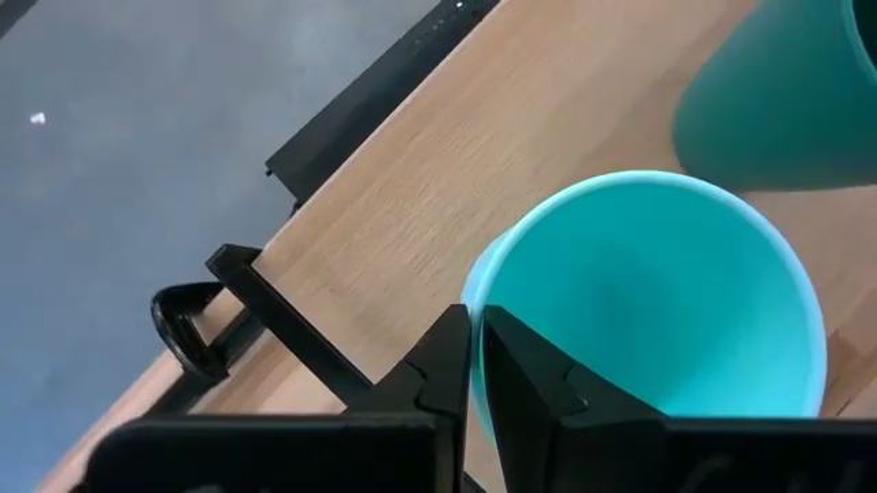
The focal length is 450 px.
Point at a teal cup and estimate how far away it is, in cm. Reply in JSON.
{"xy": [644, 269], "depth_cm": 13.1}
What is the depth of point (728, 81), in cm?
15.3
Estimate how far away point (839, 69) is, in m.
0.10
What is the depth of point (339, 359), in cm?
16.8
